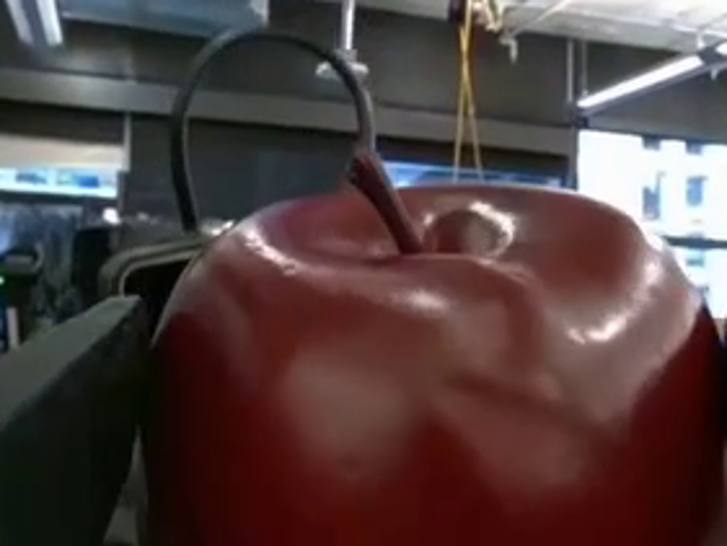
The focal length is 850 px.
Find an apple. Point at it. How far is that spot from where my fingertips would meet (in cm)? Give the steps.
Where the fingertips would meet: pixel (454, 342), depth ≈ 10.9 cm
Apple: pixel (448, 498), depth ≈ 8.0 cm
Ahead = object depth − fingertip depth = 8.0 − 10.9 = -2.9 cm
Right of the fingertips ≈ -0.3 cm
Down from the fingertips ≈ 1.0 cm
Total distance = √(ahead² + right² + down²) = √((-2.9)² + (-0.3)² + 1.0²) = 3.1 cm
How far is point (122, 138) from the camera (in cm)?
425.7
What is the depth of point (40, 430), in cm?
7.9
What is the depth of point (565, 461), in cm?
8.2
